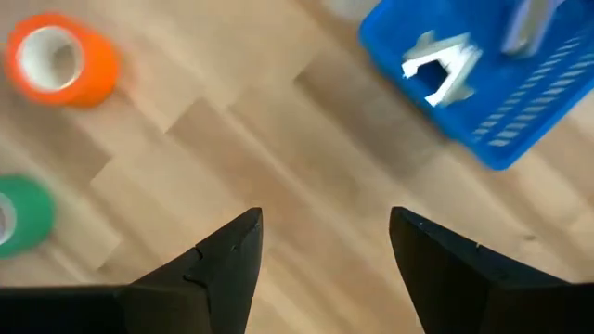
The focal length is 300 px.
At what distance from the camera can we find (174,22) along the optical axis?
222 millimetres

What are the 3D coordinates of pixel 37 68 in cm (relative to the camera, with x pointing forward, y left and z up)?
(21.1, 18.9, 7.1)

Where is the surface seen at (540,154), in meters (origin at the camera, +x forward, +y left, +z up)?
(0.221, -0.178, 0.010)

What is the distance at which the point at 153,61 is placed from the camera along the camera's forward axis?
225mm

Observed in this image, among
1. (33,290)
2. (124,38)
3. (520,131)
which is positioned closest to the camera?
(33,290)

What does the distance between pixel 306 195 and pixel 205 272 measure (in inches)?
6.70

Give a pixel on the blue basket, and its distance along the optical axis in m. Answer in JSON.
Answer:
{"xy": [520, 110], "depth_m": 0.187}

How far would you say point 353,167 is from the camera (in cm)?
22.7

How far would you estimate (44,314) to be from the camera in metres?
0.035

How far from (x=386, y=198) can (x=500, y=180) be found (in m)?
0.087

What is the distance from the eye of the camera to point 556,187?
8.79 inches

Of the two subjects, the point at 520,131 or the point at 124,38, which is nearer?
the point at 520,131

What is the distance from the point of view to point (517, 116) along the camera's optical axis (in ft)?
0.609

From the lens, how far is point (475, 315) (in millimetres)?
62

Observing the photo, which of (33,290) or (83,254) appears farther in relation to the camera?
(83,254)

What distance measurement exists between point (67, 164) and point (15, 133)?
48 millimetres

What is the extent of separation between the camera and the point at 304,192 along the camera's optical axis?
0.230 meters
